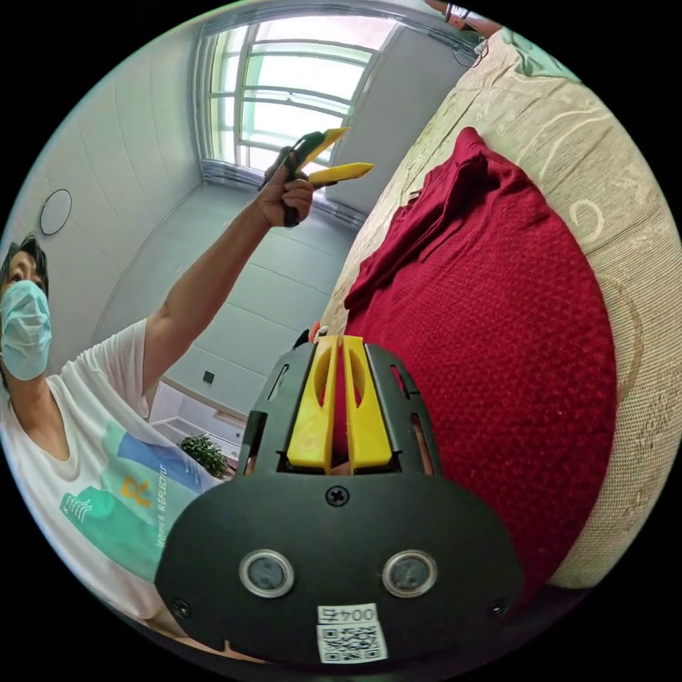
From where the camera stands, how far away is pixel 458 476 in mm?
100

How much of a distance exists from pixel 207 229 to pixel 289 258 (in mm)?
1200

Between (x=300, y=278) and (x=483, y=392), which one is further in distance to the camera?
(x=300, y=278)

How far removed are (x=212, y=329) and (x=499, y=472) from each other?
2.201 metres

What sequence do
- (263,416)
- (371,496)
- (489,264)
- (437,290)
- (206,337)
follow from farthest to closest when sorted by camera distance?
(206,337), (437,290), (489,264), (263,416), (371,496)

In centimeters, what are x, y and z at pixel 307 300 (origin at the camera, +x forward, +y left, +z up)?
(213.1, 38.0, 51.5)

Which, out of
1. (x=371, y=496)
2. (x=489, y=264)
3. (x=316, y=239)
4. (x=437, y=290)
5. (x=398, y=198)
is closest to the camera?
(x=371, y=496)

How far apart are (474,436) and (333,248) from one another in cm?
261.9

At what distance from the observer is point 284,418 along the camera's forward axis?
0.236 ft

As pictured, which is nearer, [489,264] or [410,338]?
[489,264]

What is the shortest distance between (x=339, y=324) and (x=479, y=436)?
730mm

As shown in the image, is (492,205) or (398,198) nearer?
(492,205)

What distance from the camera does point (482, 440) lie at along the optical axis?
0.318 feet

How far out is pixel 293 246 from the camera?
2198 mm

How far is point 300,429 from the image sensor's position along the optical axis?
69mm

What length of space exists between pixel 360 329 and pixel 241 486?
0.430 metres

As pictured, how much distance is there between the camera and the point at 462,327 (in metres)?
0.155

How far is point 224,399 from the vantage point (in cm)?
169.6

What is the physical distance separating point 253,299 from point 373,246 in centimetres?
159.3

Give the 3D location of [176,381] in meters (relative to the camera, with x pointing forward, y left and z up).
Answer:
(1.556, 1.659, -0.343)

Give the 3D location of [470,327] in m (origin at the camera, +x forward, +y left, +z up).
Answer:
(0.146, -0.108, 0.017)

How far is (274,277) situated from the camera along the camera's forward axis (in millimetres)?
2060

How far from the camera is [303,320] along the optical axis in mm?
2074
